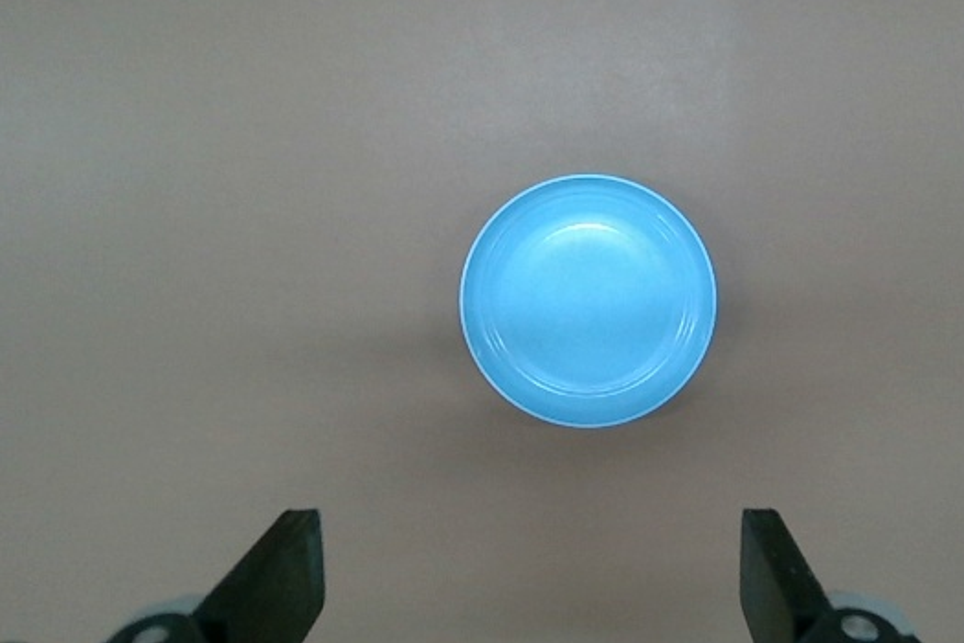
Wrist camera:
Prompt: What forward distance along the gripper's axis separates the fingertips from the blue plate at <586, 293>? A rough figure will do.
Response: 40 cm.

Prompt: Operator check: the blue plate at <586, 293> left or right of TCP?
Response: Right.

